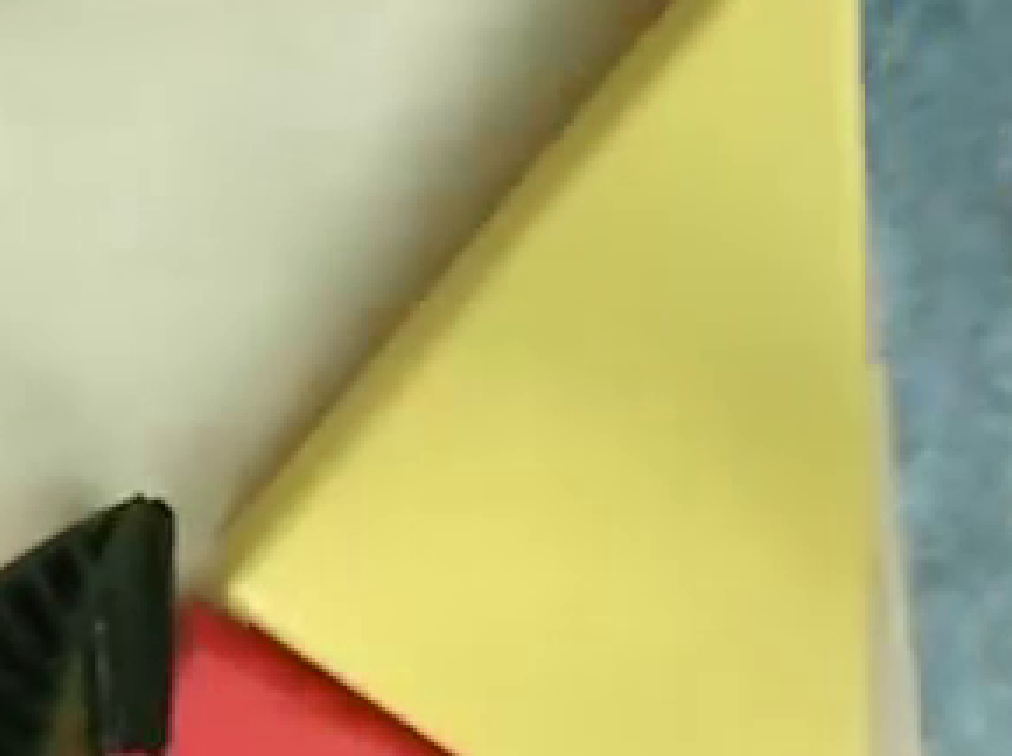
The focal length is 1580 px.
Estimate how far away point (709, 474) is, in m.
0.12
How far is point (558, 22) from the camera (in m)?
0.12
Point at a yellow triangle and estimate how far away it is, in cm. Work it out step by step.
Pixel: (579, 530)
Endpoints: (305, 444), (876, 440)
Apparent span = √((876 − 305)² + (444 − 440)²) = 571 px
Real span ≈ 4.4 cm
Depth = focal length × real span ÷ apparent span = 1580 × 4.4 ÷ 571 = 12.2 cm
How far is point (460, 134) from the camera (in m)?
0.12
